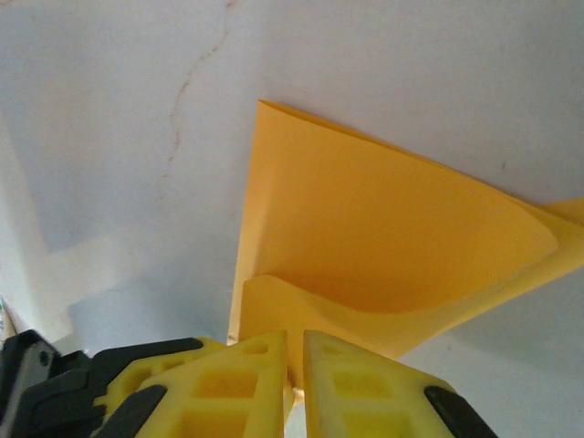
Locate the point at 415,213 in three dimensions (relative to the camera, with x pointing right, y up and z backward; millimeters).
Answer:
(30, 1, -85)

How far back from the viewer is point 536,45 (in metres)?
0.064

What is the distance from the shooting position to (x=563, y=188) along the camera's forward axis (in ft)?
0.223

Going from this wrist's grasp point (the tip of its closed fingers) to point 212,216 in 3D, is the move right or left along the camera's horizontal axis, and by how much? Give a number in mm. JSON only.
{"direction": "left", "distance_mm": 31}

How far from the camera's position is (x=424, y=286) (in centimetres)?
8.8

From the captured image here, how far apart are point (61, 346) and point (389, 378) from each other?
0.379 meters

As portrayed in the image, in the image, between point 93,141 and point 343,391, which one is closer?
point 343,391

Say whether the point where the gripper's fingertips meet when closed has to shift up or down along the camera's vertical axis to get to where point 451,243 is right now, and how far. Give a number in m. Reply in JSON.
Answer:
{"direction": "up", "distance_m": 0.028}

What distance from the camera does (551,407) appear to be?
0.083 meters

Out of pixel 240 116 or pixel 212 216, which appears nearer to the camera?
pixel 240 116

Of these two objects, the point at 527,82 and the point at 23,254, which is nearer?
the point at 527,82

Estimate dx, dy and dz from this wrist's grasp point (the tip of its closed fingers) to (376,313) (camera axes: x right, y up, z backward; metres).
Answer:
(0.022, 0.008, -0.005)

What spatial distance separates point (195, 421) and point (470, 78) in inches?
3.22

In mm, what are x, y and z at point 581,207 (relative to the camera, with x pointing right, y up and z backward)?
(55, 2, -67)

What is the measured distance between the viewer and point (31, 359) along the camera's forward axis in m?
0.140

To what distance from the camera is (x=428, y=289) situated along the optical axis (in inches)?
3.45

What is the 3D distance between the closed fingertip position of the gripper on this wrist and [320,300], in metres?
0.020

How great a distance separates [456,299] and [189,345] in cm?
10.1

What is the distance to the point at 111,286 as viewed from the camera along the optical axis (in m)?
0.218

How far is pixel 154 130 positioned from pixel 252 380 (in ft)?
0.351

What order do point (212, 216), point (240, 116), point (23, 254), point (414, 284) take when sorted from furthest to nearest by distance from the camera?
point (23, 254) > point (212, 216) > point (240, 116) > point (414, 284)

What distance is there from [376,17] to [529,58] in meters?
0.032

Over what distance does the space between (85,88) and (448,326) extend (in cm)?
17.3

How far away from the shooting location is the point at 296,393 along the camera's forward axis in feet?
0.445

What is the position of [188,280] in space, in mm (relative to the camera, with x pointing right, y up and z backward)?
(-46, -28, -162)

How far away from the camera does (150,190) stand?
15.6 centimetres

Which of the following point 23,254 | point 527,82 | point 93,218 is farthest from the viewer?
point 23,254
